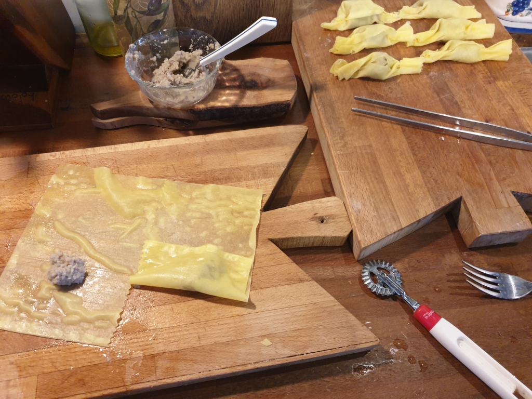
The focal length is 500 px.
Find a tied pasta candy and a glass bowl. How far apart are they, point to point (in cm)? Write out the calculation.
Tied pasta candy: pixel (376, 67), depth: about 53.7 cm
Glass bowl: pixel (164, 50), depth: about 55.0 cm
Offset across the image: about 22.9 cm
Depth offset = 55.0 - 53.7 = 1.3 cm
Total distance = sqrt(offset across the image^2 + depth offset^2) = sqrt(22.9^2 + 1.3^2) = 22.9 cm
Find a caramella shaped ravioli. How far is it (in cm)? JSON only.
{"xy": [195, 269], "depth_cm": 42.1}
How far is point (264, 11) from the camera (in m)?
0.582
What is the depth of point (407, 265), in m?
0.464
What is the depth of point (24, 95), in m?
0.513
